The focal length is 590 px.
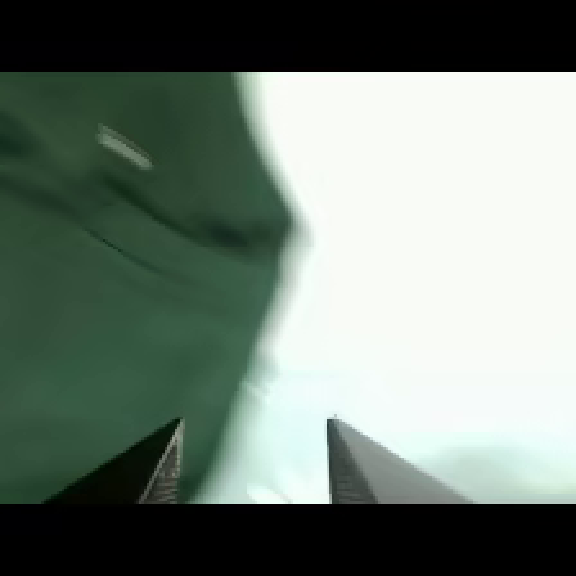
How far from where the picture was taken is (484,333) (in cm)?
29.5

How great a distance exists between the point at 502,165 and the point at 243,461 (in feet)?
0.663

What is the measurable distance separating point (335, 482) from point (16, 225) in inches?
7.29

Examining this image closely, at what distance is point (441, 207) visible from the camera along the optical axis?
0.264m

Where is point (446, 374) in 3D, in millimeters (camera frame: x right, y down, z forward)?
(102, 28, 306)

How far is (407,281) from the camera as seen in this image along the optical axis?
11.07 inches

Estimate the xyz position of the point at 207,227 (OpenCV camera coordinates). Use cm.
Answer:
(-2.0, -4.2, 26.8)

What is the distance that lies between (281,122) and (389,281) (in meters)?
0.091

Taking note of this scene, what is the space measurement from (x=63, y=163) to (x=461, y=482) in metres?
0.275

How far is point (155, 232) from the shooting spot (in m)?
0.270

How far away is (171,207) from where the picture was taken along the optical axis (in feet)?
0.865

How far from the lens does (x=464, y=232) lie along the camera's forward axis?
0.270 meters

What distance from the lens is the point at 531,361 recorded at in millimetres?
302

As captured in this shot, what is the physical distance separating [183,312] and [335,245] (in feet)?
0.264

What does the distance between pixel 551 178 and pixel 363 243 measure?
8.4cm

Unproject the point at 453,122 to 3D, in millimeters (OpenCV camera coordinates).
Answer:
(85, -83, 246)

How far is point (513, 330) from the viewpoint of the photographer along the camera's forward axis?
0.964 ft

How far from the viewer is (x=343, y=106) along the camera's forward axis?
243mm
